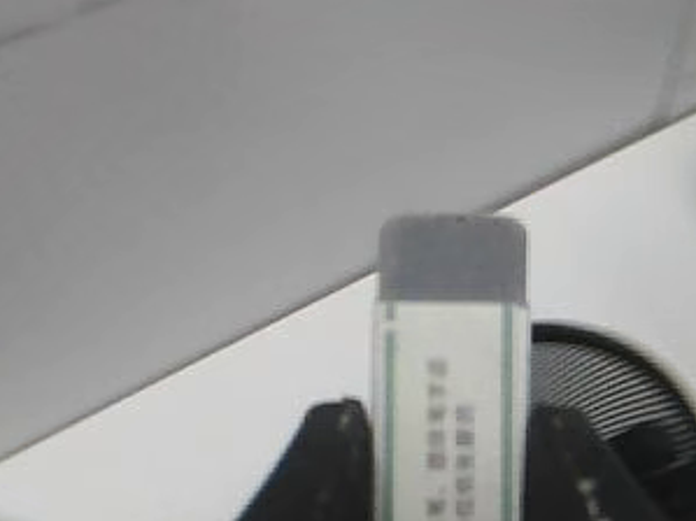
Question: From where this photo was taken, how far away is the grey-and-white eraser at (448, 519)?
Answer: 4.1 inches.

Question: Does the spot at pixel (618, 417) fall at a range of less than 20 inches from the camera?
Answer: Yes.

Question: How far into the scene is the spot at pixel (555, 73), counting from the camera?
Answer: 17.9 inches.

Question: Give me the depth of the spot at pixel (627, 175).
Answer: 19.5 inches.

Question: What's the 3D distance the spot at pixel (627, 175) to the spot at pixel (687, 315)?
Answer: 3.1 inches.

